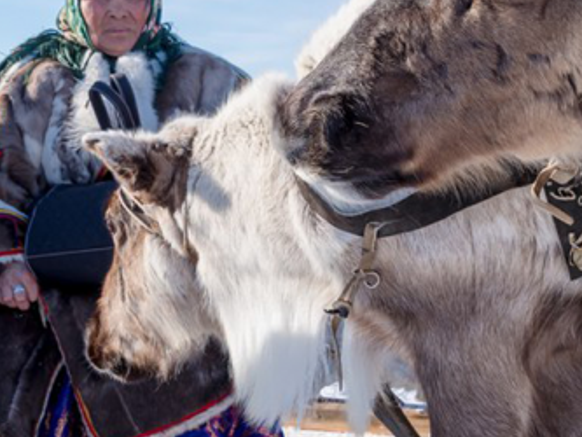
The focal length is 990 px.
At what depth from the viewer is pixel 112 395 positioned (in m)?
3.30

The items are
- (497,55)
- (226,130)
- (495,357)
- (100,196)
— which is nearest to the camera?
(497,55)

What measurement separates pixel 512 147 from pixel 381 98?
0.25 m

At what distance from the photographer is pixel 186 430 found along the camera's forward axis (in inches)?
133

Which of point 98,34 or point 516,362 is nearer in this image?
point 516,362

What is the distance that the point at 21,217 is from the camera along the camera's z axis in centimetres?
349

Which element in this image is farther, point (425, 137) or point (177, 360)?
point (177, 360)

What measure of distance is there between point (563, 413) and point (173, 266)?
3.66ft

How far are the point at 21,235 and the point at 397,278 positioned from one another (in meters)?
1.68

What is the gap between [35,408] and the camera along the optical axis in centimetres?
336

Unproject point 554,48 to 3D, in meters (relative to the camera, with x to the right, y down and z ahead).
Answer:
(0.44, -0.29, 1.80)

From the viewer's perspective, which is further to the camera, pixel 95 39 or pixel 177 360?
pixel 95 39

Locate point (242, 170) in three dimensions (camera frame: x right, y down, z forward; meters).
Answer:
(-0.13, -0.13, 2.63)

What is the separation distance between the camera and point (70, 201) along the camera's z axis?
11.1 ft

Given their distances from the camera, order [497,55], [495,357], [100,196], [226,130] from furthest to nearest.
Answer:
[100,196] → [226,130] → [495,357] → [497,55]

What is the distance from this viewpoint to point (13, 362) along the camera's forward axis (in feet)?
11.1

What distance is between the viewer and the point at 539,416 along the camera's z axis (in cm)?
262

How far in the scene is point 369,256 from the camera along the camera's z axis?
90.2 inches

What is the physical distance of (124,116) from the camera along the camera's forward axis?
3459mm

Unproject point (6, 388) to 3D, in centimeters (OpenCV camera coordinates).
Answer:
(-98, 59, 331)

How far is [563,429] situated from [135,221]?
1.31 m

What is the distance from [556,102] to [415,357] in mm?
792

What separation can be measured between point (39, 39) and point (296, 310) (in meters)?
1.85
